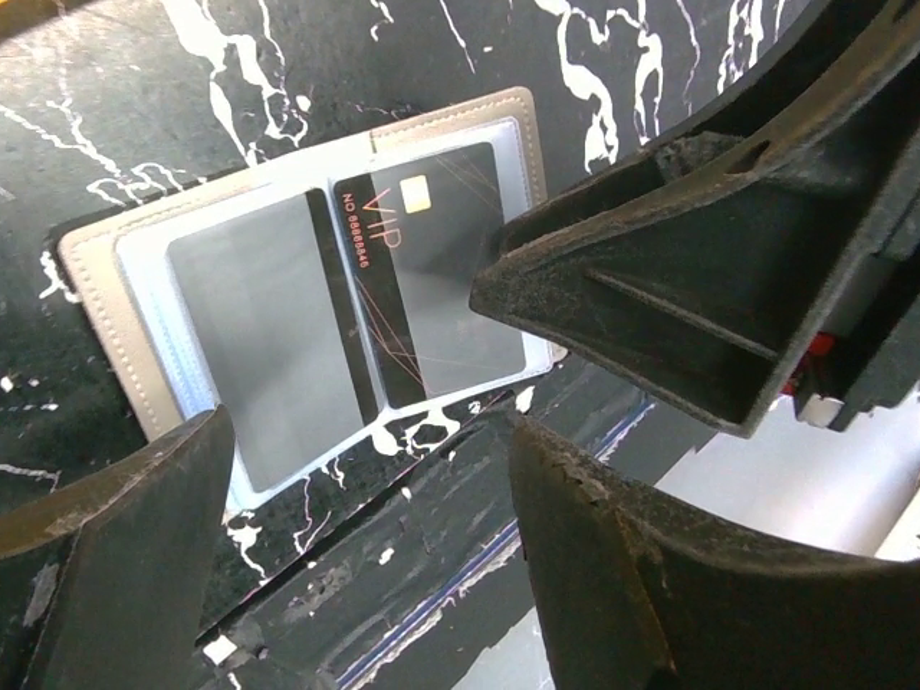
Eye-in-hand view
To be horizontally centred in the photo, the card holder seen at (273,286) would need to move right.
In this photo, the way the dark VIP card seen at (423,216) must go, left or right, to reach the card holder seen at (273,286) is left.
